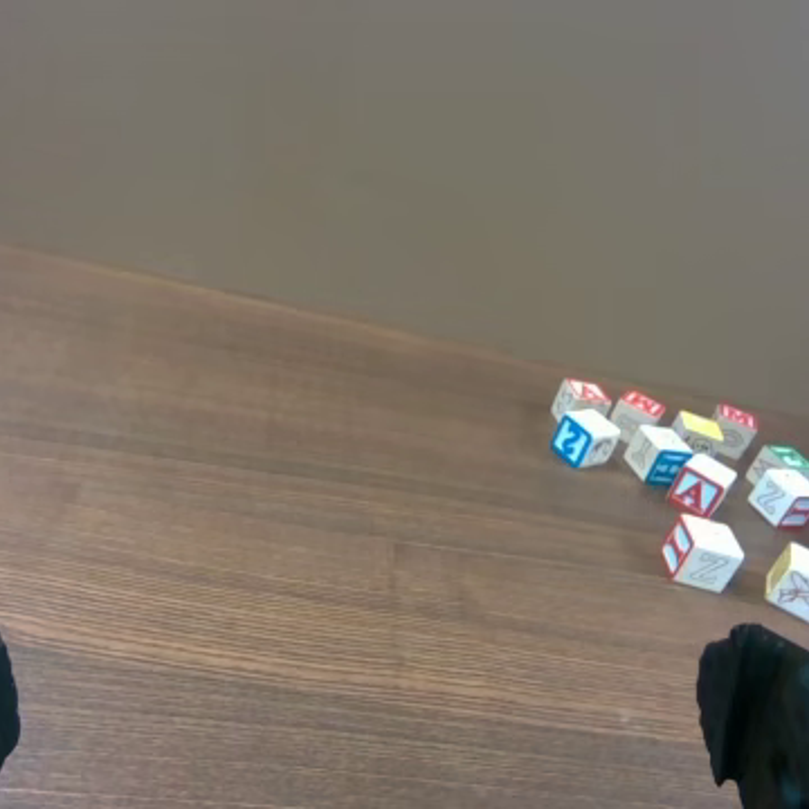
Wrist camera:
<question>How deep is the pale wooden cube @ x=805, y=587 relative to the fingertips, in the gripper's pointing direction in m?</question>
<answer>approximately 0.258 m</answer>
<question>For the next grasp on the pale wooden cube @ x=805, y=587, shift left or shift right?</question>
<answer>right</answer>
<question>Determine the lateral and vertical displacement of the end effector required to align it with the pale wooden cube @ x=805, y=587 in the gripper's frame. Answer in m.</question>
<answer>0.250 m right and 0.205 m down</answer>
